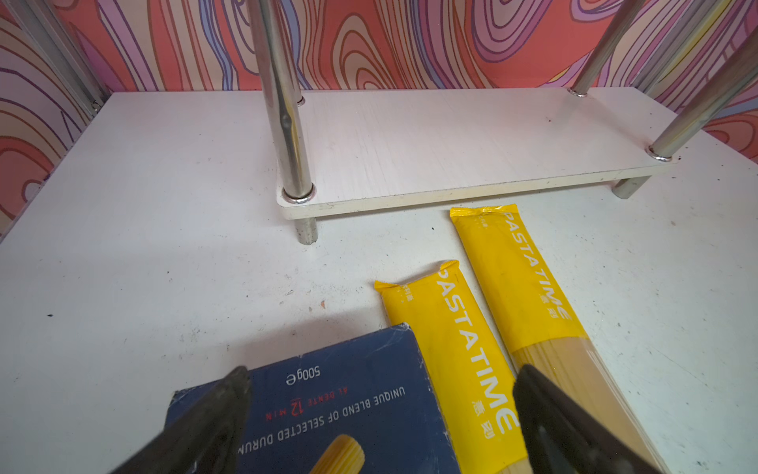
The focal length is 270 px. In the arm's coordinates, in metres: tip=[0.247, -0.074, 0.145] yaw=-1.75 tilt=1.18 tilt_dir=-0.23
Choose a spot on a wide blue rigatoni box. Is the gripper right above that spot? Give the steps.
Wide blue rigatoni box: at (346, 410)
Spot straight below the gripper: (367, 417)
Gap right in the image ≈ -0.012 m
Gap up in the image ≈ 0.003 m
Image right, in the arm's axes = (cos(yaw), sin(yaw)) = (cos(-1.75), sin(-1.75)) = (-0.178, -0.984)
Image up, in the arm's axes = (-sin(yaw), cos(yaw)) = (0.984, -0.178)
Move = gap right × image right + gap up × image up = -0.012 × (-0.178, -0.984) + 0.003 × (0.984, -0.178) = (0.005, 0.011) m
Target = tip + move = (0.247, -0.074) + (0.005, 0.011) = (0.252, -0.063) m
Distance to move = √(0.005² + 0.011²) = 0.012 m
Lined up (within 0.02 m)? 0.012 < 0.02, so yes
